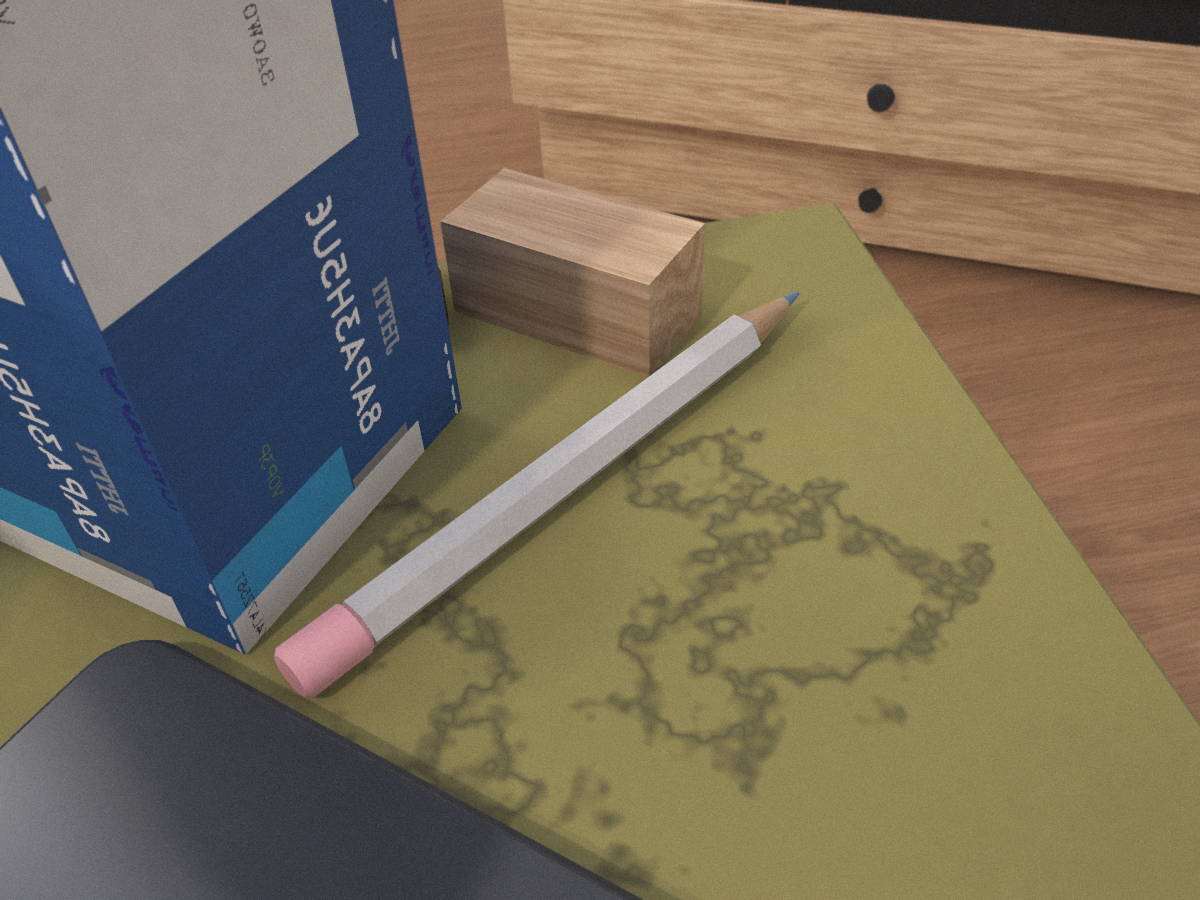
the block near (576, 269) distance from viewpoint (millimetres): 237
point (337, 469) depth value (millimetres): 204
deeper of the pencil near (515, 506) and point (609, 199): point (609, 199)
